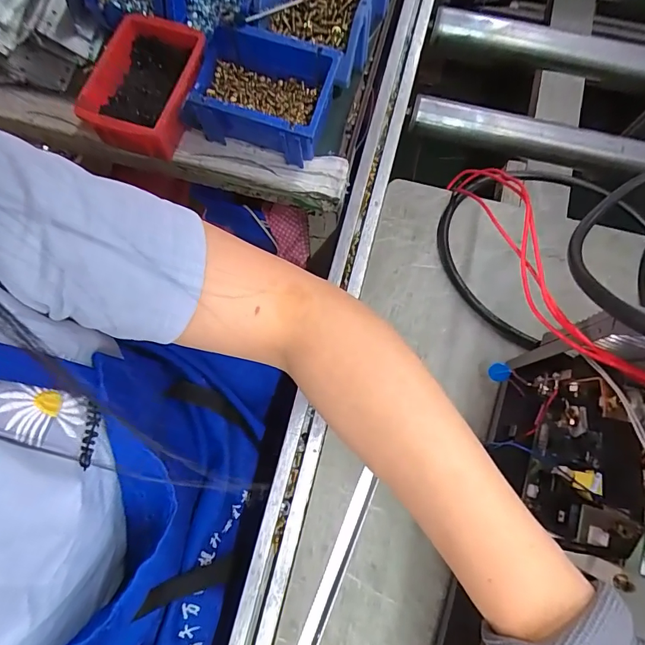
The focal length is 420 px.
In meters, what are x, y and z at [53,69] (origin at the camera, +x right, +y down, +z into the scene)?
(-0.331, -0.310, 0.515)

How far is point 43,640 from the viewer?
230mm

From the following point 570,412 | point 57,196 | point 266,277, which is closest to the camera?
point 57,196

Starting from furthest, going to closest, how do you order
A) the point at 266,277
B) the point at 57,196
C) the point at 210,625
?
the point at 210,625 → the point at 266,277 → the point at 57,196

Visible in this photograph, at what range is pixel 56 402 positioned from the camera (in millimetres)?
220

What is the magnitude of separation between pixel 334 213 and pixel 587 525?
1.257 feet

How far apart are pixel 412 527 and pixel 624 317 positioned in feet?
0.942

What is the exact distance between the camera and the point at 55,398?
22.0cm

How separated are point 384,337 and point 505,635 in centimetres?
15.4

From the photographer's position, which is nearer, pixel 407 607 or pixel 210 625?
pixel 407 607

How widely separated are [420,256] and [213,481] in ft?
1.191

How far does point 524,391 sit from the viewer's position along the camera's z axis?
1.424 feet

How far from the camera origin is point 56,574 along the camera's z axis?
0.705ft

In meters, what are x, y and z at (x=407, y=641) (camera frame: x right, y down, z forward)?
(0.082, 0.304, 0.402)

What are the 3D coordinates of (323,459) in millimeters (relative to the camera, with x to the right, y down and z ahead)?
(1, 144, 441)

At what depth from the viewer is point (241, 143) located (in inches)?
19.50

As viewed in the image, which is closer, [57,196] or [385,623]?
[57,196]

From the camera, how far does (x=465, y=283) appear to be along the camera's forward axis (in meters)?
0.478

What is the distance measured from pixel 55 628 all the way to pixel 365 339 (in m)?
0.242

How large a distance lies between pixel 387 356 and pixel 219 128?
0.374 metres

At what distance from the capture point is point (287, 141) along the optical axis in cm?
44.4

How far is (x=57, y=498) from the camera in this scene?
8.28 inches

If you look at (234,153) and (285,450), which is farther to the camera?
(234,153)
